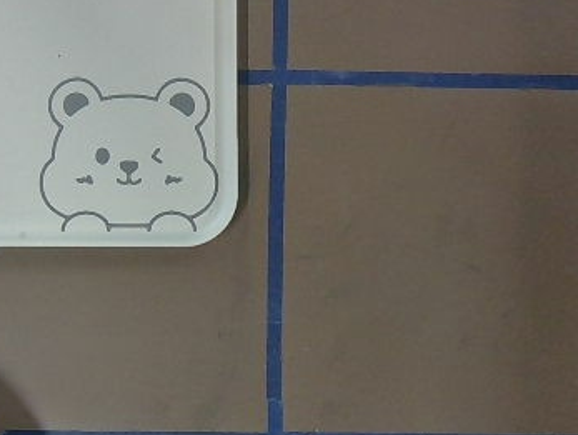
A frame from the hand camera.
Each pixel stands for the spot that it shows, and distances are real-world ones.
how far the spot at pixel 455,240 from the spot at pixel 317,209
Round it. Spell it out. nine centimetres
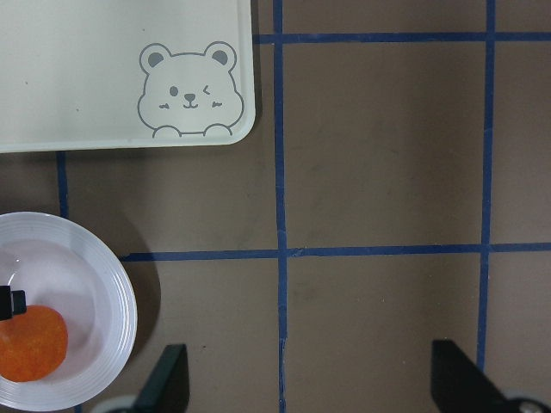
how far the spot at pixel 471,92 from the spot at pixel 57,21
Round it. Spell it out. forty-six centimetres
